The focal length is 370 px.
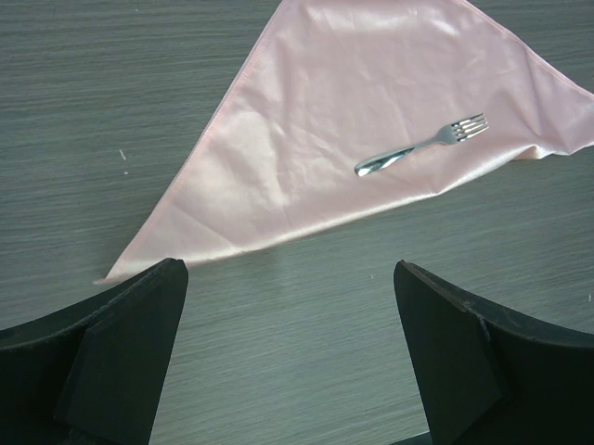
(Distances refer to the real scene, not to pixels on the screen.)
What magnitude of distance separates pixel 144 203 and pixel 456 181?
33.3cm

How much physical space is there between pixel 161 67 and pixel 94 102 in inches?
2.86

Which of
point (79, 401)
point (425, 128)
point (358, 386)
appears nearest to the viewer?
point (79, 401)

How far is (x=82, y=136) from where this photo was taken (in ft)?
1.109

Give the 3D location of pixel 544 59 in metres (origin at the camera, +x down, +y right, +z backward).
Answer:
(-0.206, 0.309, -0.451)

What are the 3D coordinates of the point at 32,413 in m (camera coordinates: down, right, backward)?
(0.033, -0.047, -0.064)

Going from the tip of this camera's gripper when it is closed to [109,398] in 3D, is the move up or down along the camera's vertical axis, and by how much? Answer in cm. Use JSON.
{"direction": "down", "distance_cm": 2.4}

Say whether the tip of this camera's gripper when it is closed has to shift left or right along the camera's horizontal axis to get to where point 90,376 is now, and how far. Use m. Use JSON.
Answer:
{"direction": "left", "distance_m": 0.042}

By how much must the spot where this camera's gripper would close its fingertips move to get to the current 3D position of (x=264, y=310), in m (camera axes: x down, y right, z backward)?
(0.067, -0.030, -0.211)

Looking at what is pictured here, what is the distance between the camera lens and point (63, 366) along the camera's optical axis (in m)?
0.070

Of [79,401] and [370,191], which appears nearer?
[79,401]

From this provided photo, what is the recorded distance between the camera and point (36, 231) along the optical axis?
1.065 feet

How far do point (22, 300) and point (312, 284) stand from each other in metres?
0.264

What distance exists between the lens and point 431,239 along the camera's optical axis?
403mm

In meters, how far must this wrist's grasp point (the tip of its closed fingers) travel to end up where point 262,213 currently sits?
0.221

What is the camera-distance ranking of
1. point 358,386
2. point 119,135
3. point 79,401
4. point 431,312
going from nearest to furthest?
point 79,401 < point 431,312 < point 119,135 < point 358,386

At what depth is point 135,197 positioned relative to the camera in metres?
0.344

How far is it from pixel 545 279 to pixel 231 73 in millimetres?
428

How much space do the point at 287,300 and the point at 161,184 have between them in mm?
167

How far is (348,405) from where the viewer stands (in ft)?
1.217

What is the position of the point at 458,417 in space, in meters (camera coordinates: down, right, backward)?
(0.050, 0.041, -0.093)

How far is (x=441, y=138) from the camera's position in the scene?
411mm

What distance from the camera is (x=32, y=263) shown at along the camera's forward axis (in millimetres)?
322

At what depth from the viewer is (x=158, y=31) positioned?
14.13 inches

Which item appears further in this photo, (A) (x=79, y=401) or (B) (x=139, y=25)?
(B) (x=139, y=25)

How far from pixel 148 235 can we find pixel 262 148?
0.139 m
